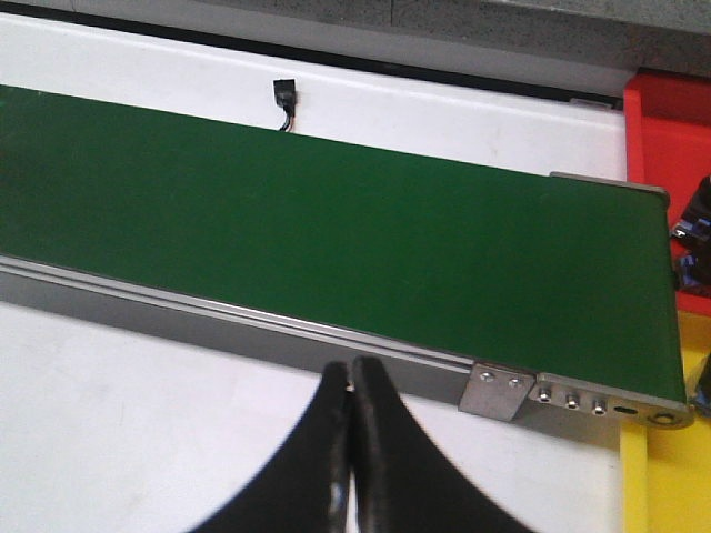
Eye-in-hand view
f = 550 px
(1) Say which is more distant from the camera: point (253, 283) or point (102, 325).
Solution: point (102, 325)
(2) Compute the depth of point (529, 117) in camera coordinates. Use cm. Round it.
Solution: 51
(3) Give me the depth of point (621, 210). Use cm. Round it.
Solution: 36
(4) Which one is less deep in the scene, point (74, 325) or point (571, 290)?
Solution: point (571, 290)
(5) What's the camera's distance to point (334, 513)? Use cm. Round it.
Solution: 6
